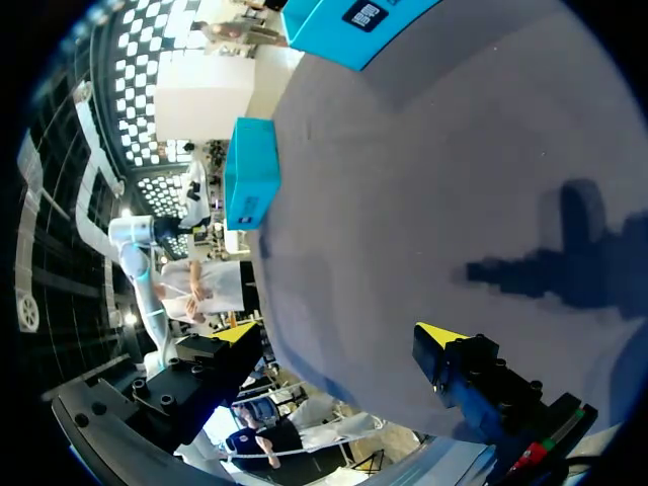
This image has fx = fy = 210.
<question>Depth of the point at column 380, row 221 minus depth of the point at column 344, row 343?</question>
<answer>Roughly -0.112 m.</answer>
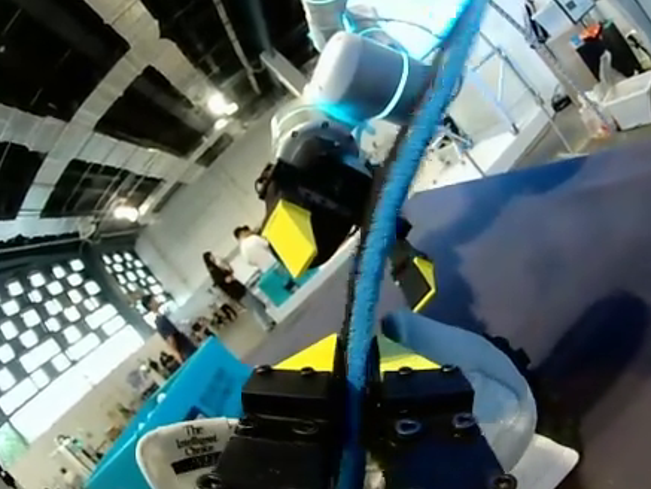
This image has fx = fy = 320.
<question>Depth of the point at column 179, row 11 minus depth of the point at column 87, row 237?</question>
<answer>Roughly -2.609 m.</answer>
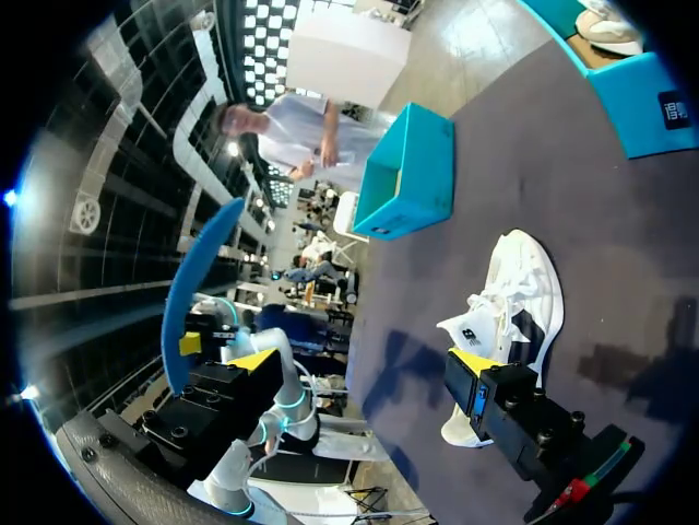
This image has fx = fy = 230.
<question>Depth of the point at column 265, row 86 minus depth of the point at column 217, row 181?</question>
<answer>Roughly -0.937 m.</answer>
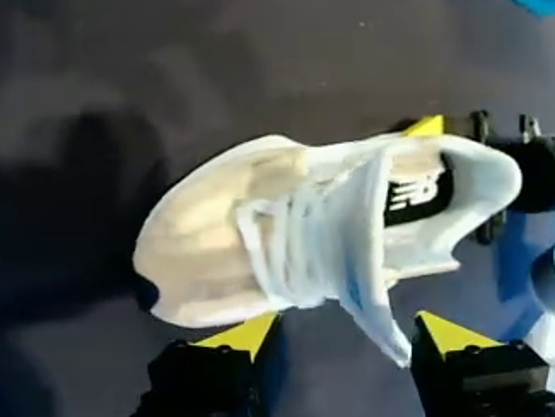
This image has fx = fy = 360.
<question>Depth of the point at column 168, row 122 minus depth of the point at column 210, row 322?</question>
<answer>Roughly 0.034 m.</answer>
